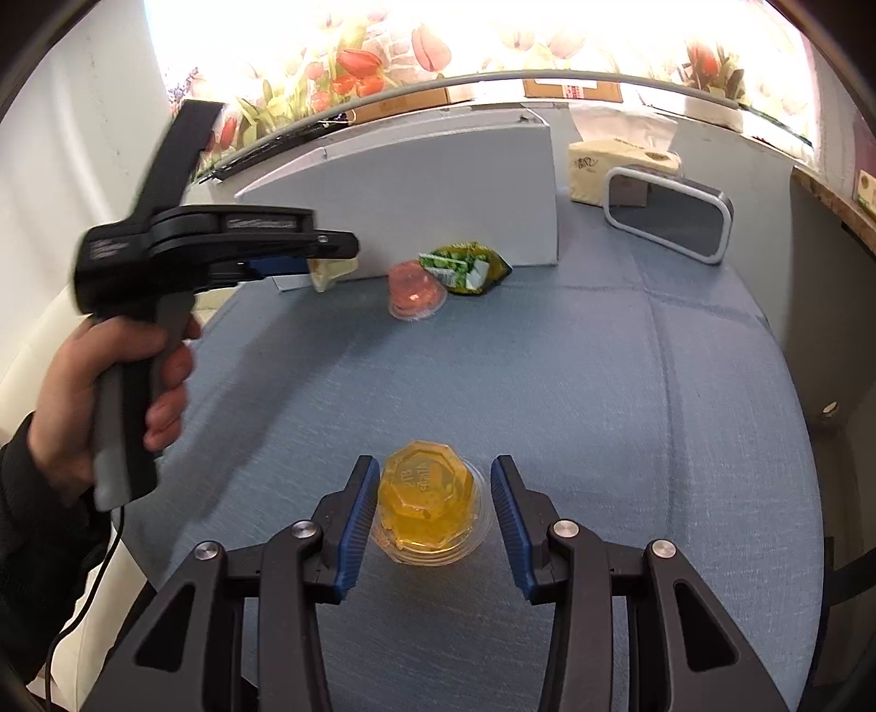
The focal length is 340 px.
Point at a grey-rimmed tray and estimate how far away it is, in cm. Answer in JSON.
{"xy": [668, 219], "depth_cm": 23.7}
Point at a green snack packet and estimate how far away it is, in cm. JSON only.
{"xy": [466, 268], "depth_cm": 24.5}
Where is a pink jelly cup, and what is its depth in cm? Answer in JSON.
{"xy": [416, 293], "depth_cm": 25.1}
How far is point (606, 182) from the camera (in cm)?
26.7
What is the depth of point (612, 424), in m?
0.157
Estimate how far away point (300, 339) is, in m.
0.263
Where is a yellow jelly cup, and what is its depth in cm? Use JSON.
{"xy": [427, 506], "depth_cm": 11.1}
